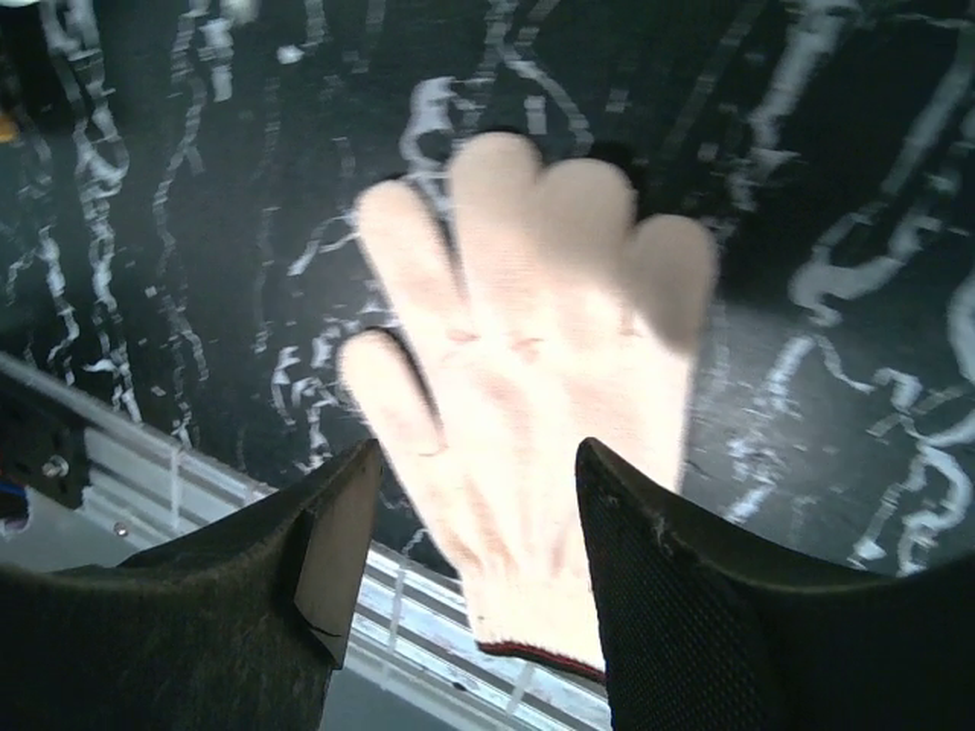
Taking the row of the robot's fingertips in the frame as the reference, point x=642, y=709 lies below it.
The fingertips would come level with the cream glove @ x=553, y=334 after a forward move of 6cm.
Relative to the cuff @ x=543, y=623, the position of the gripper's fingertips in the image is higher.
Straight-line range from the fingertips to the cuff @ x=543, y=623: 14cm.
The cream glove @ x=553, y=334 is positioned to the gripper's right.
